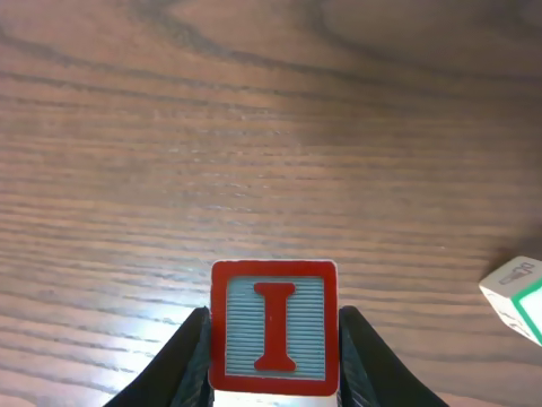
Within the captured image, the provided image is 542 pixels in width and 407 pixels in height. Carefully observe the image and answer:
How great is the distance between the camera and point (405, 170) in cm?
20.6

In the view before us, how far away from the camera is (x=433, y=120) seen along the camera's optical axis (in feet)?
0.669

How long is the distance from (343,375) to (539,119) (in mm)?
208

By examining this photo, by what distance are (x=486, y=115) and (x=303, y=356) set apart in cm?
18.5

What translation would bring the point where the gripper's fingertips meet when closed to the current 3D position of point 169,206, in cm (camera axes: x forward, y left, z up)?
(11.8, 5.8, 3.3)

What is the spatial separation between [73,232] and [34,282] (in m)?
0.040

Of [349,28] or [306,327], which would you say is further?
[349,28]

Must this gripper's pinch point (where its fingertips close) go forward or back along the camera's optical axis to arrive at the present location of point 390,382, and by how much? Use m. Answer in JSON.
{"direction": "back", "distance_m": 0.034}

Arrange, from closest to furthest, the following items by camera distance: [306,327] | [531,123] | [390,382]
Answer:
[390,382]
[306,327]
[531,123]

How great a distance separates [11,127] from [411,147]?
0.234 meters

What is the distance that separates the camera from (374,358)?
0.220 ft

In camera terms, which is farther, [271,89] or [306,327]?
[271,89]

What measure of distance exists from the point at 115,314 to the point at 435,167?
203mm

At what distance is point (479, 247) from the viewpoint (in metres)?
0.205

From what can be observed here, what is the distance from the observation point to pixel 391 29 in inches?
8.01

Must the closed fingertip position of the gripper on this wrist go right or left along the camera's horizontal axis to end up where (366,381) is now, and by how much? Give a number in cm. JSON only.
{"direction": "right", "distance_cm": 1.7}

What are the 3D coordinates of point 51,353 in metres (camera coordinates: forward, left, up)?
(0.219, 0.133, -0.090)

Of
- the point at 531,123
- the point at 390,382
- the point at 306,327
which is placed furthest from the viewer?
the point at 531,123

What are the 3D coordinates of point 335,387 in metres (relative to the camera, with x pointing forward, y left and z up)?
(0.067, -0.012, -0.034)

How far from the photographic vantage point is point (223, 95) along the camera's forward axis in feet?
0.686

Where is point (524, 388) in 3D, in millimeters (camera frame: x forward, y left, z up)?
(206, -143, -104)

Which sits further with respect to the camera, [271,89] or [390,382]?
[271,89]

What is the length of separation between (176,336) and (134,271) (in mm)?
149

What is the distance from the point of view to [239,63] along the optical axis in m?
0.208

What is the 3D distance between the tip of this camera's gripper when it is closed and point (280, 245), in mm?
116

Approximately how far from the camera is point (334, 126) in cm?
20.7

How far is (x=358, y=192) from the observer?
0.207 meters
